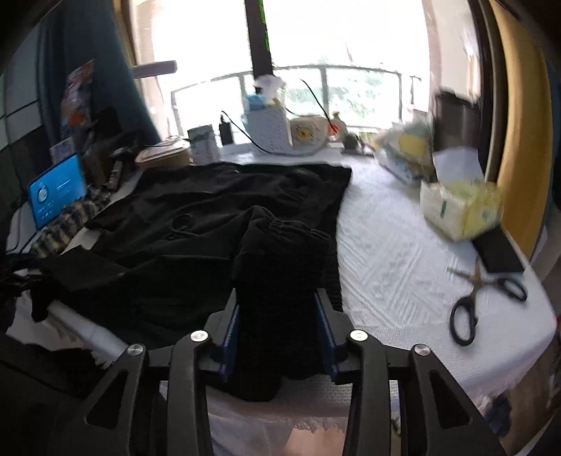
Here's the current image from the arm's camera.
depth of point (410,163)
0.322 m
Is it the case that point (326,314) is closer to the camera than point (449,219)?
yes
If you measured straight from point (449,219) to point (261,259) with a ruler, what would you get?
0.213 m
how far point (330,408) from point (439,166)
0.268 m
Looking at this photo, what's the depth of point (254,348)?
0.115 m
